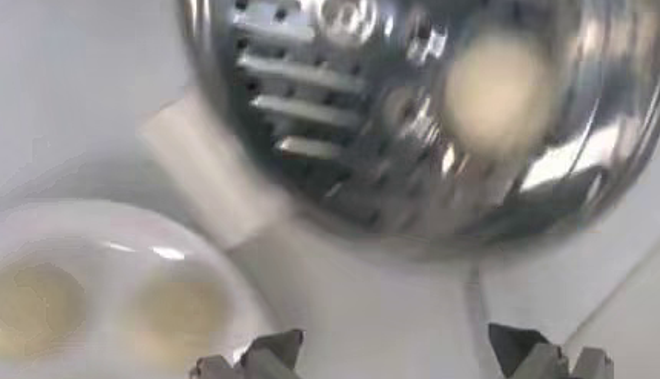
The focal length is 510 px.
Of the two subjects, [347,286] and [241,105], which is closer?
[241,105]

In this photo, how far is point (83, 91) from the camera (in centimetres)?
46.4

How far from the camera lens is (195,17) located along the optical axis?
287 mm

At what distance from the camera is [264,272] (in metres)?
0.48

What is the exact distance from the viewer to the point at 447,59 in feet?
1.07

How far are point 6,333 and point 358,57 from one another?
0.37 metres

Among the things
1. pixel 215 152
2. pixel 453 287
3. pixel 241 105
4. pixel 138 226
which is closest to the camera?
pixel 215 152

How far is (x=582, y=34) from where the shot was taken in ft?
1.04

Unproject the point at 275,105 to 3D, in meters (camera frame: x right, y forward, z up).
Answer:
(-0.033, 0.328, 0.052)

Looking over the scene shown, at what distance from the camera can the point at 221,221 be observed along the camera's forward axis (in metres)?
0.28

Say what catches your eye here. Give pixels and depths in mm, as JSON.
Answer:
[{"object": "plate", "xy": [89, 221], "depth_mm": 443}, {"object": "steamer", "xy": [336, 79], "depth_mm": 330}]

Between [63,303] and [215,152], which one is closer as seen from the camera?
[215,152]

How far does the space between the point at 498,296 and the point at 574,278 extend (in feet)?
0.30

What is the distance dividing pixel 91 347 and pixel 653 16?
499mm

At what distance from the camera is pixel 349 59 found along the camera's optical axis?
33.0 centimetres

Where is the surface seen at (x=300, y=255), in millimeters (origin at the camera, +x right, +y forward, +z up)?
(-27, 481, -63)

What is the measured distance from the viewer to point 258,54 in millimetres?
328

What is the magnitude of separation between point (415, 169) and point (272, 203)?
0.343ft
